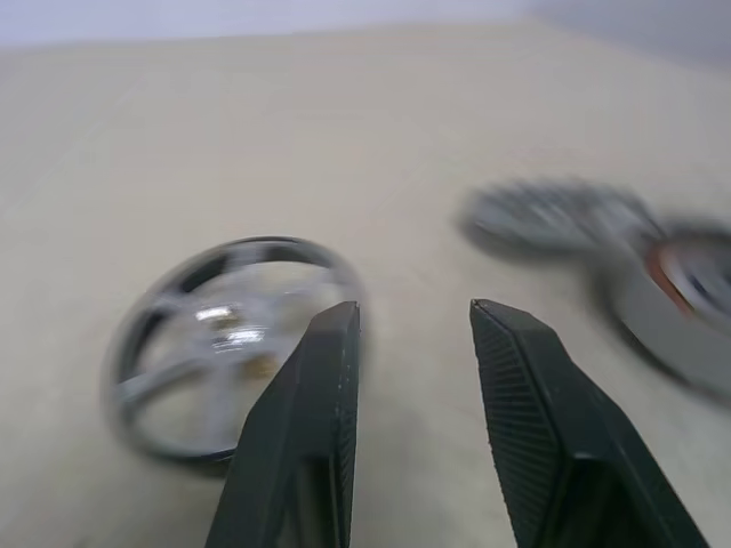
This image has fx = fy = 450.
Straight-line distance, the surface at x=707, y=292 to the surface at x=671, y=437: 55 mm.
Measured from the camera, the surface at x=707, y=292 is 161 mm away.
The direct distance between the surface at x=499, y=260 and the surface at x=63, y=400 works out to 177 mm.
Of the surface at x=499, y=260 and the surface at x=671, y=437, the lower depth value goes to the surface at x=671, y=437.
